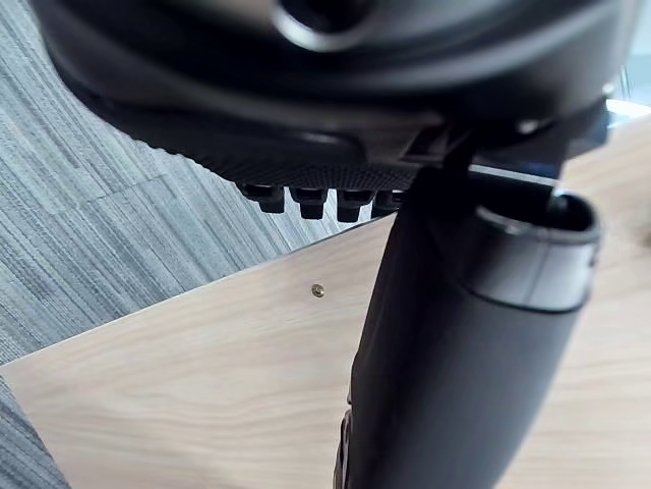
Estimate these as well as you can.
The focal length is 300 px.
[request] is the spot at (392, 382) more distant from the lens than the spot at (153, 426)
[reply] no
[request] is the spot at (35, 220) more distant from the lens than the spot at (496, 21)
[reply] yes
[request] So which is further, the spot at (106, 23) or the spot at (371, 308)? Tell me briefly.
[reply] The spot at (371, 308) lies farther out.
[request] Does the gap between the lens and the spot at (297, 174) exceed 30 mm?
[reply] yes
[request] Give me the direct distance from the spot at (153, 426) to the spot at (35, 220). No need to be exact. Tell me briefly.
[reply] About 600 mm apart.
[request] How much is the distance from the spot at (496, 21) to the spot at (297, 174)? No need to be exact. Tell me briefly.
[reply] About 42 mm, straight-line.
